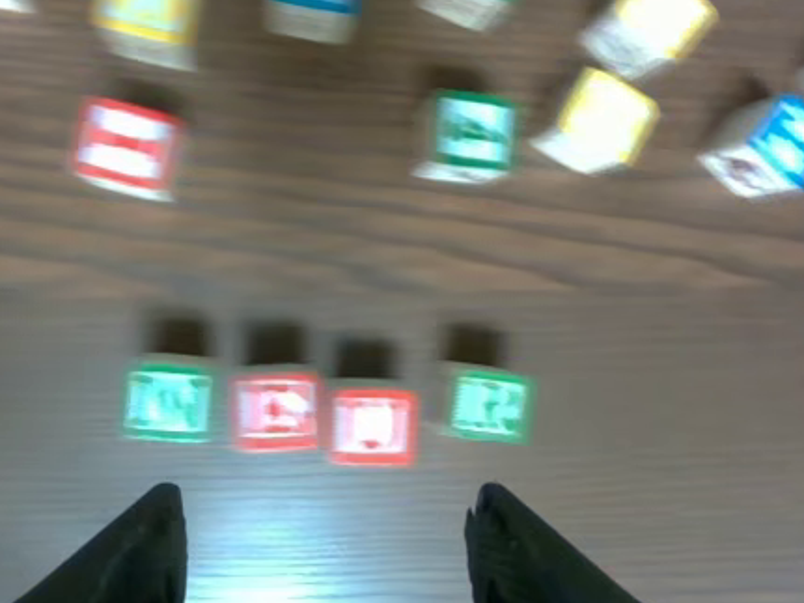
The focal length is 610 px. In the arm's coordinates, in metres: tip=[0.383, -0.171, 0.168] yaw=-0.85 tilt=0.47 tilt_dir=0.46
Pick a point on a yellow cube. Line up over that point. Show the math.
Yellow cube: at (137, 32)
Going straight down, the gripper lands at: (270, 388)
Offset right in the picture ~ -0.053 m
Offset up in the picture ~ 0.135 m
Picture right, in the arm's axes = (cos(yaw), sin(yaw)) = (cos(-0.85), sin(-0.85)) = (0.660, -0.751)
Picture up, in the arm's axes = (-sin(yaw), cos(yaw)) = (0.751, 0.660)
Move = offset right * picture right + offset up * picture up = -0.053 * (0.660, -0.751) + 0.135 * (0.751, 0.660) = (0.066, 0.129) m
Target = tip + move = (0.383, -0.171) + (0.066, 0.129) = (0.449, -0.042) m
Length of the move = sqrt(0.066**2 + 0.129**2) = 0.145 m
Lined up before the move (within 0.02 m)? 0.145 >= 0.02, so no
